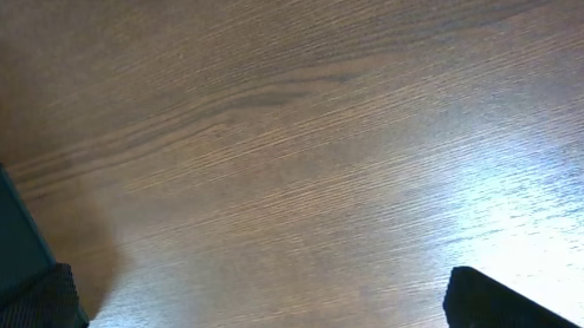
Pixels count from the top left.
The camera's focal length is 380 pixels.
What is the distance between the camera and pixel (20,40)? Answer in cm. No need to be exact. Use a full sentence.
Relative to the camera, pixel (20,40) sits at a depth of 29 centimeters.

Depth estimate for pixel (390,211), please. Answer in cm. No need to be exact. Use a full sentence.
In this image, the depth of pixel (390,211) is roughly 32 centimeters.

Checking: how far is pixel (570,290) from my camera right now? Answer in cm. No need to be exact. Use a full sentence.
Relative to the camera, pixel (570,290) sits at a depth of 33 centimeters.

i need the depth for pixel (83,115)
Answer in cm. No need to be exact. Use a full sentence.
In camera coordinates, pixel (83,115) has a depth of 31 centimeters.

